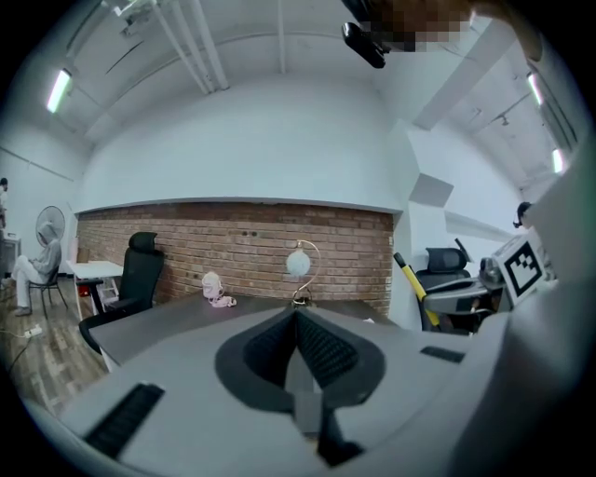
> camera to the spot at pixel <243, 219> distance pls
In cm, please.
97.6 centimeters
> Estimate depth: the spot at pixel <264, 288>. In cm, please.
92.4 centimeters
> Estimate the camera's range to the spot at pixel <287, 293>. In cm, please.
92.4 centimeters
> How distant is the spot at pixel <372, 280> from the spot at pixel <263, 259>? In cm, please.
80.7 centimeters
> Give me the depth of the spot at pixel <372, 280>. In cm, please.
94.5 centimeters
